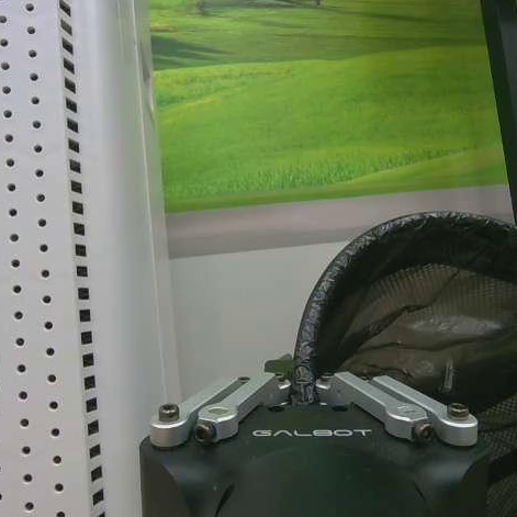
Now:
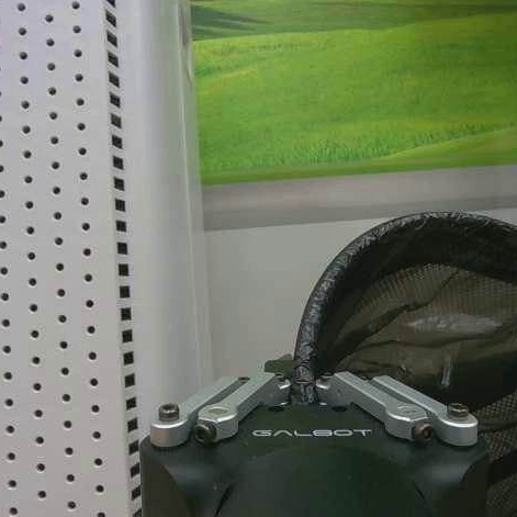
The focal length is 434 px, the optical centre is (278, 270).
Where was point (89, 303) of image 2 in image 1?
[52, 346]
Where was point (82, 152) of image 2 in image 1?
[44, 192]
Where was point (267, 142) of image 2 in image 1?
[231, 168]
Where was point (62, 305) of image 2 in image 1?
[23, 350]
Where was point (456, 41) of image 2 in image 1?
[409, 71]
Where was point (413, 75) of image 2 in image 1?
[370, 103]
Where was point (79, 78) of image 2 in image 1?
[39, 119]
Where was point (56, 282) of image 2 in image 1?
[17, 326]
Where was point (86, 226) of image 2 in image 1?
[48, 267]
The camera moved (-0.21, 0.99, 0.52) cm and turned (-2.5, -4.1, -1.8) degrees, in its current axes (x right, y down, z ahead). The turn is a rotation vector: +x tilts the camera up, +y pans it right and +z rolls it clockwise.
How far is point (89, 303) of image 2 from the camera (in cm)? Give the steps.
Same point in image 1: (52, 346)
Lens distortion: small
With the camera's turn undone = (52, 346) rotated by (2.5, 4.1, 1.8) degrees = (89, 318)
Shift in y = 318 - 303 = 15 px
Pixels from centre = 318 - 270 = 48 px
Depth = (focal length · move down - pixels from centre · move ahead) / shift = (434 · 0.99 - 48 · 0.52) / 15 = (429.66 - 24.96) / 15 = 404.7 / 15 = 27.0 cm
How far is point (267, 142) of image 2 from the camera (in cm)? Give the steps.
Same point in image 1: (231, 168)
Lens distortion: small
With the camera's turn undone = (231, 168) rotated by (2.5, 4.1, 1.8) degrees = (265, 147)
Shift in y = 147 - 142 = 5 px, too small to triangulate
Depth ≈ 78.2 cm
